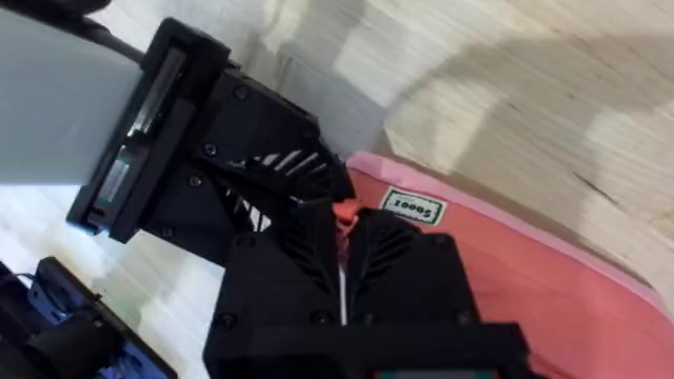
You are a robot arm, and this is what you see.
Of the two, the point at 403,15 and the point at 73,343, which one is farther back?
The point at 73,343.
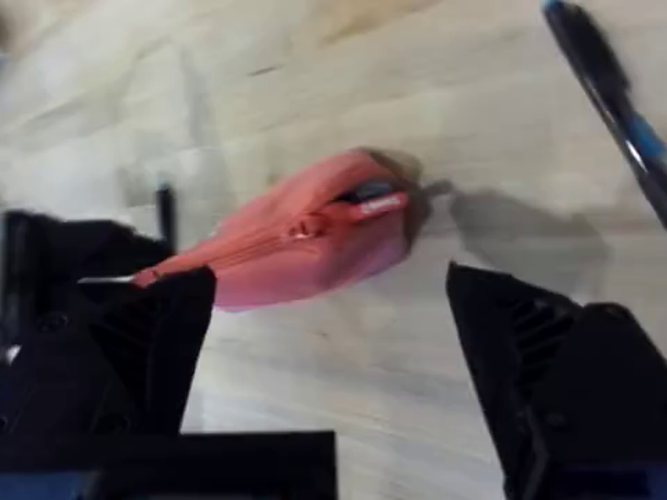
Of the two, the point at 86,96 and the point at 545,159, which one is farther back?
The point at 86,96.
